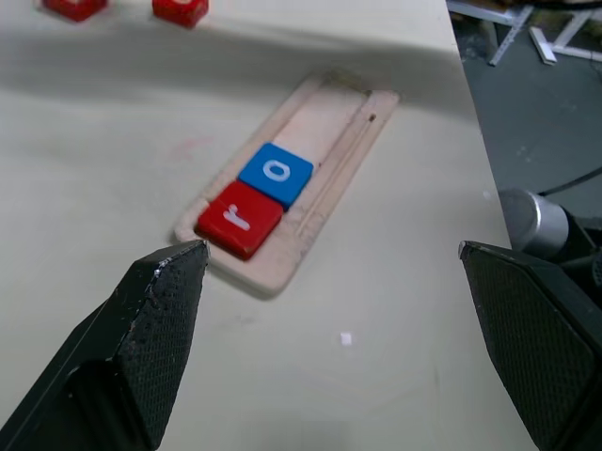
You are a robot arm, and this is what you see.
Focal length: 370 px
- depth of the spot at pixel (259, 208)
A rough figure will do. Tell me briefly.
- Roughly 7 in from the viewpoint.
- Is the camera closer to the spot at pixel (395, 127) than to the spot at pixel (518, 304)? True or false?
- false
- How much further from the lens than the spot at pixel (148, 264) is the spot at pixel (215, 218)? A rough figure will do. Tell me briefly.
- 4 in more distance.
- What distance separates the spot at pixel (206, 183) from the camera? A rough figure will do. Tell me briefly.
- 8 in or so.
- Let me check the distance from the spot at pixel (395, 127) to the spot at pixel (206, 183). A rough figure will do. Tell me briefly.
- That's roughly 5 in.
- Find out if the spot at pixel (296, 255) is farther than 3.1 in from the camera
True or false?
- true
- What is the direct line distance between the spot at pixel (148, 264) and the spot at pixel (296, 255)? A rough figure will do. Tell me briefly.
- roughly 4 in
